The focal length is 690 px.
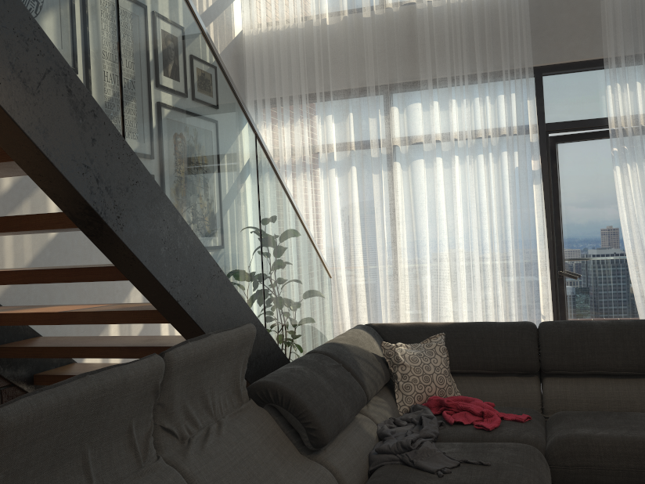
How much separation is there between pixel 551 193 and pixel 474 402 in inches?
101

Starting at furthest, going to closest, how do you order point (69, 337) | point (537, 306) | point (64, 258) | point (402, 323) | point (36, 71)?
1. point (537, 306)
2. point (402, 323)
3. point (64, 258)
4. point (69, 337)
5. point (36, 71)

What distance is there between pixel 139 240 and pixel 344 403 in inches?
44.9

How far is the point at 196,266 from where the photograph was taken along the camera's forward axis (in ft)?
7.88

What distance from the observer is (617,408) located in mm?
3372

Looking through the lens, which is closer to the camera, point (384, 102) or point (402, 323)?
point (402, 323)

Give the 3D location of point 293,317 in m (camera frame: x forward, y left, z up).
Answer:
(3.46, 0.14, -0.37)

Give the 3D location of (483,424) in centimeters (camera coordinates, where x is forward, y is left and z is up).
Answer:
(302, -69, -79)

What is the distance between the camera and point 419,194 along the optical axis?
216 inches

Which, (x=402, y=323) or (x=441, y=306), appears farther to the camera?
(x=441, y=306)

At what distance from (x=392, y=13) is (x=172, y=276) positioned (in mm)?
3926

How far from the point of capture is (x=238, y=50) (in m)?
5.84

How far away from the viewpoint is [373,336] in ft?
12.4

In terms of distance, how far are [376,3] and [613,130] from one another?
2.03 m

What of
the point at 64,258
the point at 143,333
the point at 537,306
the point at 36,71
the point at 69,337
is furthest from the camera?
the point at 537,306

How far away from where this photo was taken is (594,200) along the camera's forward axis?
17.8 feet

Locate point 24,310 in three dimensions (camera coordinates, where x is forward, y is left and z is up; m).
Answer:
(2.81, 1.21, -0.28)

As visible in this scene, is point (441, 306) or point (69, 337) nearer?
point (69, 337)

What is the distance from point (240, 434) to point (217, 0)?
415cm

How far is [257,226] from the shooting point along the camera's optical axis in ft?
10.1

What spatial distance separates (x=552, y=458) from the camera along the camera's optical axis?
2.85 meters

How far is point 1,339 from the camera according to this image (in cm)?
313

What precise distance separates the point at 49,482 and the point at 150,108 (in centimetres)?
121
